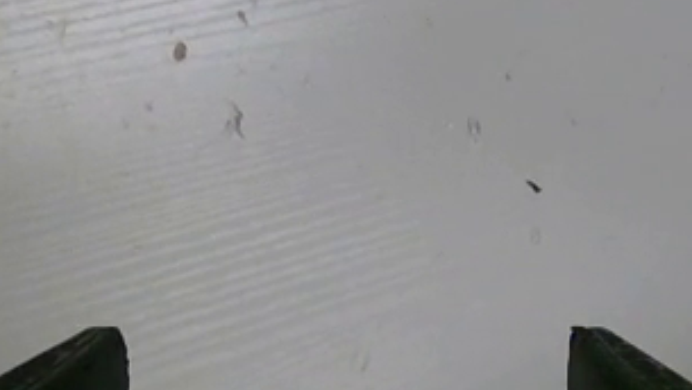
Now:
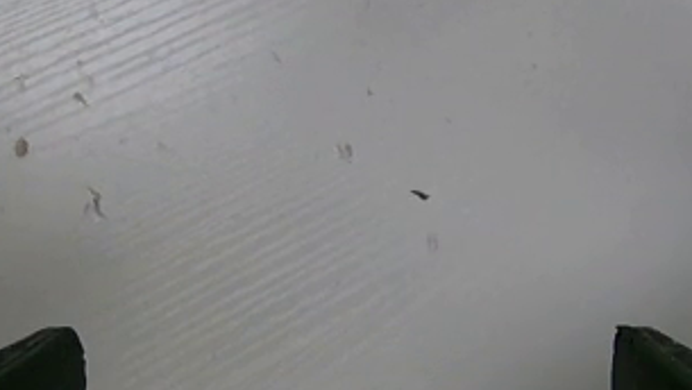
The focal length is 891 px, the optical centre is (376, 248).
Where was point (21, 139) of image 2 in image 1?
[181, 43]
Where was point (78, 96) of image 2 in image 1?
[241, 14]
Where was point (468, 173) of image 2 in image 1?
[581, 176]
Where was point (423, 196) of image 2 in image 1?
[536, 188]
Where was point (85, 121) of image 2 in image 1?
[242, 40]
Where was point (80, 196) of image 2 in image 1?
[224, 111]
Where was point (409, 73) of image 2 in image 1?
[546, 67]
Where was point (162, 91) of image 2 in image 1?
[318, 29]
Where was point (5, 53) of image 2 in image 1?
out of view
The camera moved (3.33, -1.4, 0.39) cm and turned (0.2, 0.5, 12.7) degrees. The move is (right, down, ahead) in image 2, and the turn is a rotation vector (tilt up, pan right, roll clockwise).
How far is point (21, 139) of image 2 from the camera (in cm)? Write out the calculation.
In image 1: (181, 43)
Lens distortion: small
Without the rotation = (181, 43) rotated by (-0.2, -0.5, -12.7) degrees = (133, 95)
Disparity in x = 133 - 21 = 112 px
Pixels from centre = 133 - 376 = -243 px
Depth = (focal length * move right - pixels from centre * move ahead) / disparity = (891 * 3.33 - (-243) * 0.39) / 112 = (2967.03 - (-94.77)) / 112 = 3061.8 / 112 = 27.3 cm
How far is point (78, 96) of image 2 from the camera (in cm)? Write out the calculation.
In image 1: (241, 14)
Lens distortion: small
Without the rotation = (241, 14) rotated by (-0.2, -0.5, -12.7) degrees = (185, 53)
Disparity in x = 185 - 78 = 107 px
Pixels from centre = 185 - 376 = -191 px
Depth = (focal length * move right - pixels from centre * move ahead) / disparity = (891 * 3.33 - (-191) * 0.39) / 107 = (2967.03 - (-74.49)) / 107 = 3041.52 / 107 = 28.4 cm
